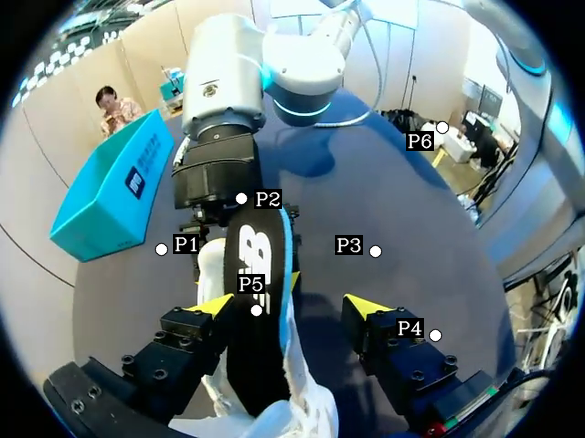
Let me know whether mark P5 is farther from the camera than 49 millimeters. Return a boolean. true
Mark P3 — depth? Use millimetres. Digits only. 257
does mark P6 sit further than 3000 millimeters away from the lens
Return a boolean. false
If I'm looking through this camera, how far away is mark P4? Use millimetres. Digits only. 175
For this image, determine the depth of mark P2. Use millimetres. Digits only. 143
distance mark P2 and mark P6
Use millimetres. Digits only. 2524
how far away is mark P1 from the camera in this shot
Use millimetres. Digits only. 288
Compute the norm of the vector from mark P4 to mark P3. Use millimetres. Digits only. 160
